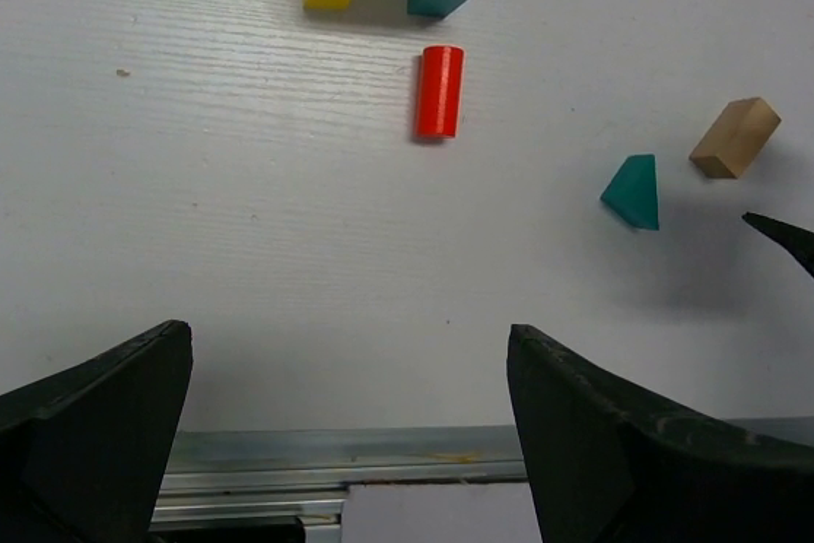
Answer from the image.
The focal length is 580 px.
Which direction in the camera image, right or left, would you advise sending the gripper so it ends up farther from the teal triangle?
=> left
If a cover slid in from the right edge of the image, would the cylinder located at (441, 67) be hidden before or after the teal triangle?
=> after
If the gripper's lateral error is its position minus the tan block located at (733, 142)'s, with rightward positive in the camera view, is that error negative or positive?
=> negative
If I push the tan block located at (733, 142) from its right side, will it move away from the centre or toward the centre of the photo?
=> toward the centre
